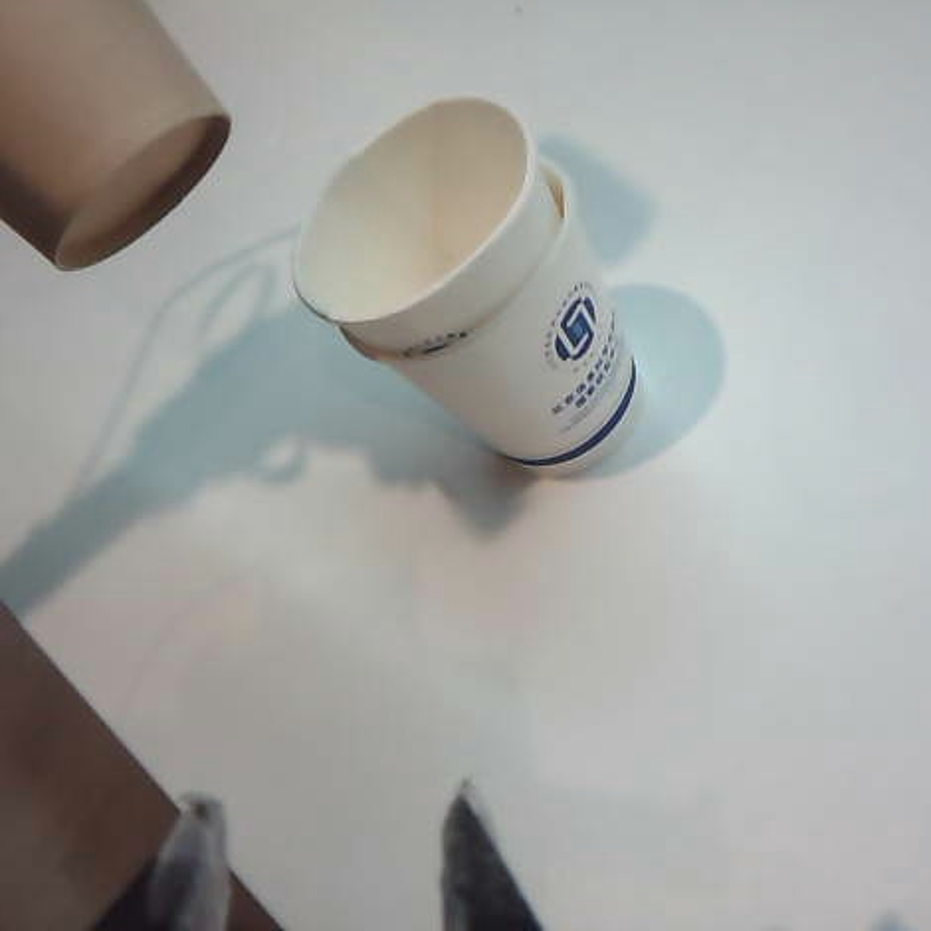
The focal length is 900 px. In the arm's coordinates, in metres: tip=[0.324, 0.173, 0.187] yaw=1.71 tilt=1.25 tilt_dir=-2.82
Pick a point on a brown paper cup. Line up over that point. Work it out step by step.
Brown paper cup: at (48, 90)
Spot straight below the gripper: below the picture
Error right in the picture ≈ -0.061 m
Error up in the picture ≈ 0.139 m
Picture right, in the arm's axes = (cos(yaw), sin(yaw)) = (cos(1.71), sin(1.71)) = (-0.139, 0.990)
Picture up, in the arm's axes = (-sin(yaw), cos(yaw)) = (-0.990, -0.139)
Move = error right * picture right + error up * picture up = -0.061 * (-0.139, 0.990) + 0.139 * (-0.990, -0.139) = (-0.129, -0.080) m
Goal = tip + move = (0.324, 0.173) + (-0.129, -0.080) = (0.195, 0.093) m
Length of the move = sqrt((-0.129)^2 + (-0.080)^2) = 0.152 m
Lined up before the move (within 0.02 m)? 0.152 >= 0.02, so no
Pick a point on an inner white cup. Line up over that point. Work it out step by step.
Inner white cup: at (432, 226)
Spot straight below the gripper: below the picture
Error right in the picture ≈ -0.029 m
Error up in the picture ≈ 0.188 m
Picture right, in the arm's axes = (cos(yaw), sin(yaw)) = (cos(1.71), sin(1.71)) = (-0.139, 0.990)
Picture up, in the arm's axes = (-sin(yaw), cos(yaw)) = (-0.990, -0.139)
Move = error right * picture right + error up * picture up = -0.029 * (-0.139, 0.990) + 0.188 * (-0.990, -0.139) = (-0.182, -0.055) m
Goal = tip + move = (0.324, 0.173) + (-0.182, -0.055) = (0.142, 0.118) m
Length of the move = sqrt((-0.182)^2 + (-0.055)^2) = 0.190 m
Lined up before the move (within 0.02 m)? 0.190 >= 0.02, so no
